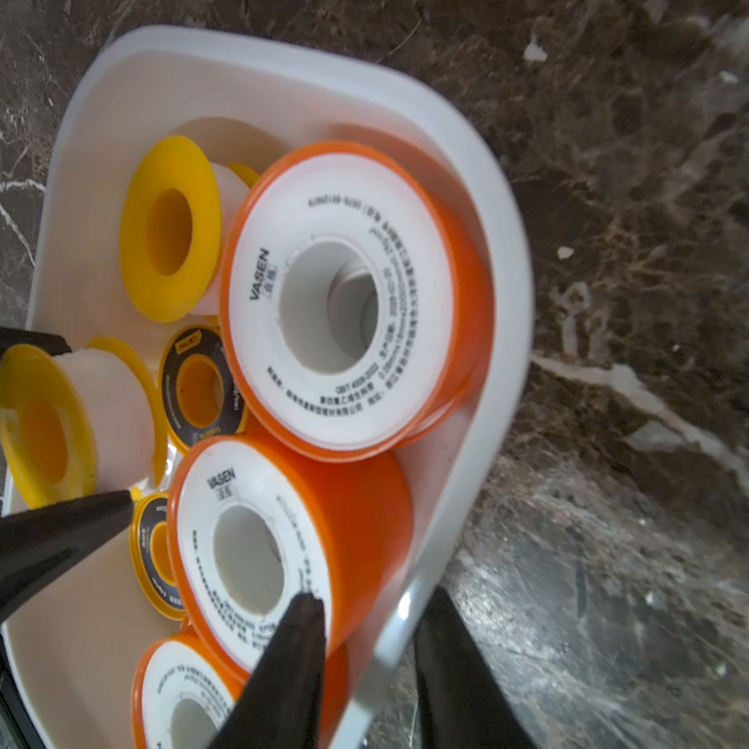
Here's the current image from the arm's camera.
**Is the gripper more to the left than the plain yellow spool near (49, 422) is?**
no

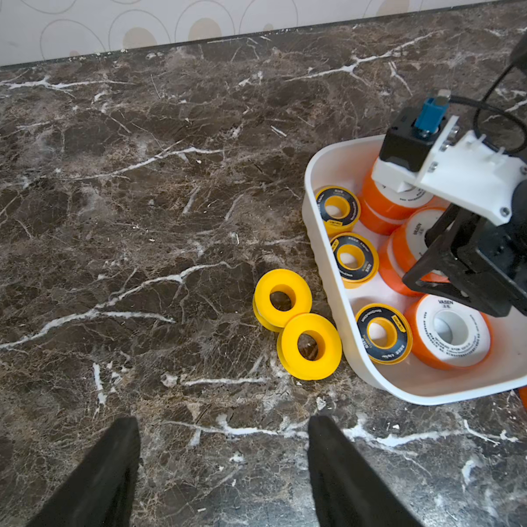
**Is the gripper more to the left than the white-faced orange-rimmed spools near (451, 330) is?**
yes

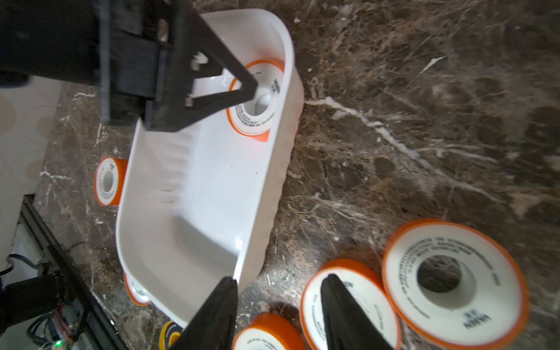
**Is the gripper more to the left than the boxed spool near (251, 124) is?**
no

